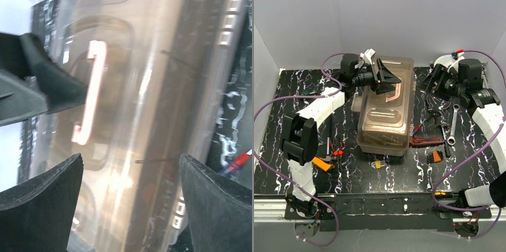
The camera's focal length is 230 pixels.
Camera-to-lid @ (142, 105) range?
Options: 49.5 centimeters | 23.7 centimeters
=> 23.7 centimeters
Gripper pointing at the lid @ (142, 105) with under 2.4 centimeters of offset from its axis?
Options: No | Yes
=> No
